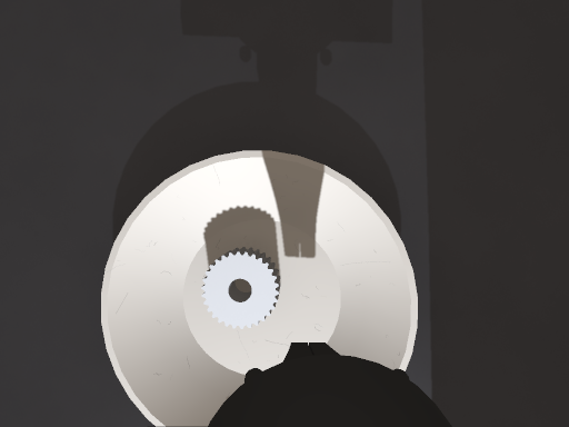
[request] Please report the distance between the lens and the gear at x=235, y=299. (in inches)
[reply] 6.6in or so.
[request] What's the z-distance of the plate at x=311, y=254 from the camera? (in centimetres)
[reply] Depth: 18.3cm.
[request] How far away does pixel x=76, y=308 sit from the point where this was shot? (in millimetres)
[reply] Around 192mm.
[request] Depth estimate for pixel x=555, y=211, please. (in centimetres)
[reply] I'd say 18.3cm.
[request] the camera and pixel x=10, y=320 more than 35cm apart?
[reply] nope
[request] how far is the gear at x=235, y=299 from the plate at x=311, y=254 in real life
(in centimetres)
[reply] Approximately 4.4cm.
